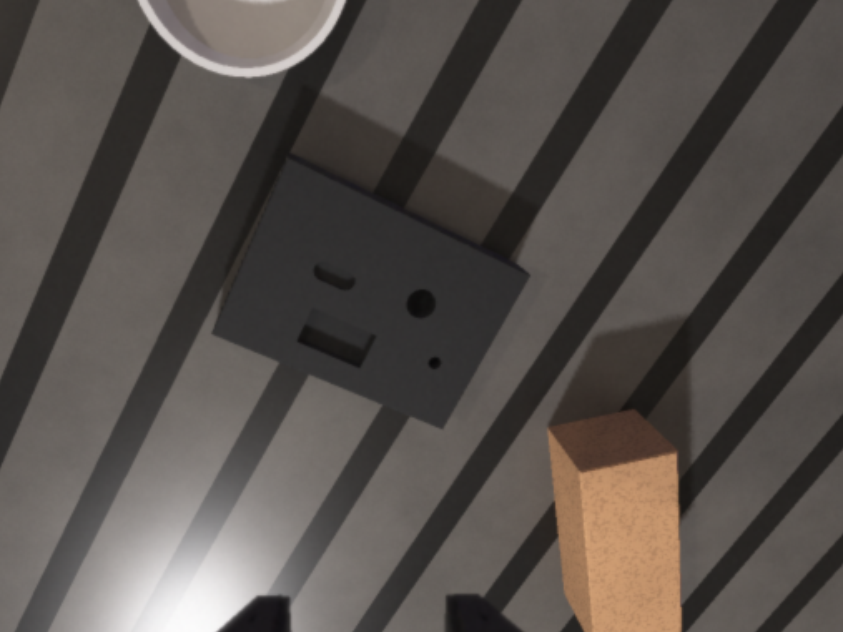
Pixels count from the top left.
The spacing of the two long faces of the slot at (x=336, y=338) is 0.6 in.
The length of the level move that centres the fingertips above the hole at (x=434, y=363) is 2.3 in.
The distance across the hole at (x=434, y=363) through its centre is 0.2 in.
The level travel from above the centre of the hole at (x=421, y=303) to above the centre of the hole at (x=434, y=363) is 1.1 in.
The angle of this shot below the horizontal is 70°.
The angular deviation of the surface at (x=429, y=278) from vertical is 90°.
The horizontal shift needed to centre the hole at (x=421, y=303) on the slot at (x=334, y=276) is 1.5 in.
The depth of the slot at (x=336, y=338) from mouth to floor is 0.2 in.
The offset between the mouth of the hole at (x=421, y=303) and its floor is 0.4 in.
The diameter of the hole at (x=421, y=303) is 0.5 in.
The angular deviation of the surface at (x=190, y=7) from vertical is 90°.
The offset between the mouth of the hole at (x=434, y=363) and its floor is 0.4 in.
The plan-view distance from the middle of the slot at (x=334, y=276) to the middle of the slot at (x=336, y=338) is 1.1 in.
